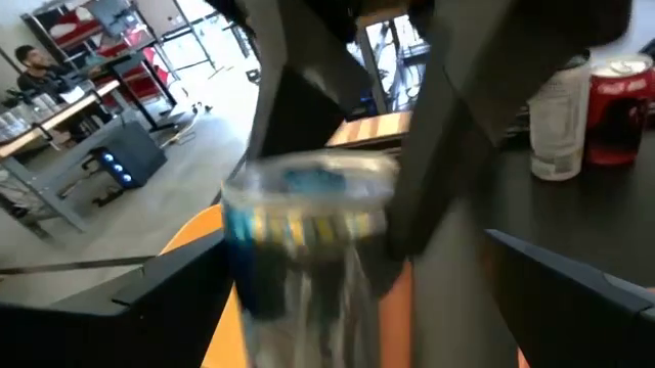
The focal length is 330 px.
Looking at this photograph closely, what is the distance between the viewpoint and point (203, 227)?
0.448m

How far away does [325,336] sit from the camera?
0.077 metres

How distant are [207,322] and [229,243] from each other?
21 mm

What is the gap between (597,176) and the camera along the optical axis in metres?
0.413

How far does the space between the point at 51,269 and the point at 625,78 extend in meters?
3.471

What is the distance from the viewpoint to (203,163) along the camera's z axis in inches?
124.43

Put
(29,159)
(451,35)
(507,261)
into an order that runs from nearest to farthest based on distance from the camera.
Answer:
1. (451,35)
2. (507,261)
3. (29,159)

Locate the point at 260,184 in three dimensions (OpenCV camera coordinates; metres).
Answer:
(-0.017, -0.001, 0.082)

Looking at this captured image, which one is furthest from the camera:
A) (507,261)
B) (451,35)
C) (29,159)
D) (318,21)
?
(29,159)

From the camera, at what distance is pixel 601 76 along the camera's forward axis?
14.50 inches

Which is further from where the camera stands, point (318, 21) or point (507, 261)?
point (318, 21)

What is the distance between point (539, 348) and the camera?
80 mm

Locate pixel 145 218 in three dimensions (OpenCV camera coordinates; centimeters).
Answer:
(-151.4, 25.3, 269.7)

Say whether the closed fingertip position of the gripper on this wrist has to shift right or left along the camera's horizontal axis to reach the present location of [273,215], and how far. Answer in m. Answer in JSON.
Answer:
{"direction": "left", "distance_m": 0.022}

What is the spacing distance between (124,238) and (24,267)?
1068 mm

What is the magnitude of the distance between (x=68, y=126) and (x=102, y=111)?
0.341m

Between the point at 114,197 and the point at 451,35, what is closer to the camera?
the point at 451,35

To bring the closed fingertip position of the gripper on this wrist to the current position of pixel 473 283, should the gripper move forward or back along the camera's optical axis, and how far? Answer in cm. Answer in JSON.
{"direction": "forward", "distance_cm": 25.5}

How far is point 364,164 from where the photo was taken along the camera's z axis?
9.8 centimetres

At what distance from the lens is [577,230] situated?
368mm

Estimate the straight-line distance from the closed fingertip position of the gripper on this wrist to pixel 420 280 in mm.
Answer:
311

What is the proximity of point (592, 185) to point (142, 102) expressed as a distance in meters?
4.755

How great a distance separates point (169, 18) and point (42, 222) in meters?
2.666

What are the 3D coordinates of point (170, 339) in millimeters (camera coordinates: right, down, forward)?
(-34, 32, 69)

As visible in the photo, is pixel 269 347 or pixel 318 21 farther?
pixel 318 21

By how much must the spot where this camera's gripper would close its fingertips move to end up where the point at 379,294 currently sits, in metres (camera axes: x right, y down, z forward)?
(0.001, 0.006, -0.032)

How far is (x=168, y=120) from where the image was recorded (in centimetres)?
422.0
